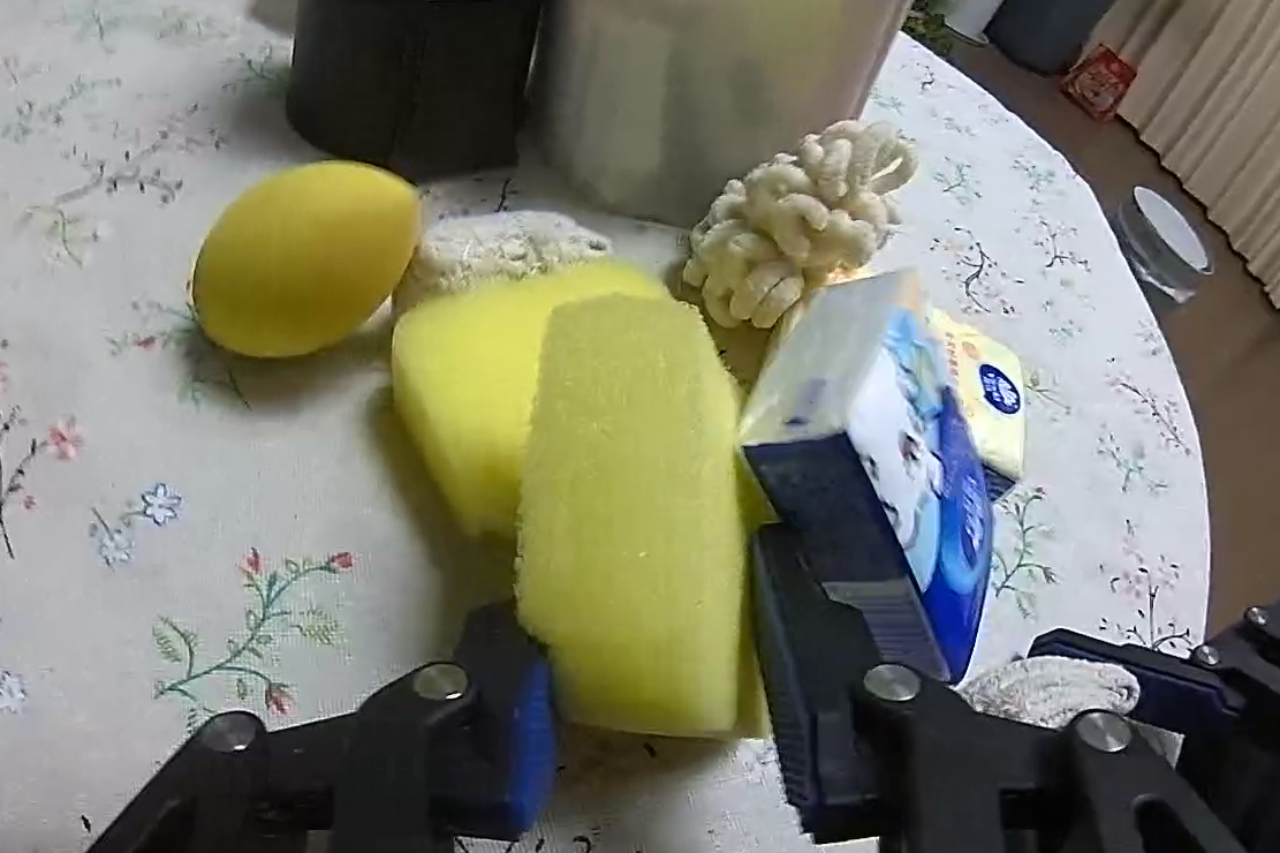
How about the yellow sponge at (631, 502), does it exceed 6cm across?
No.
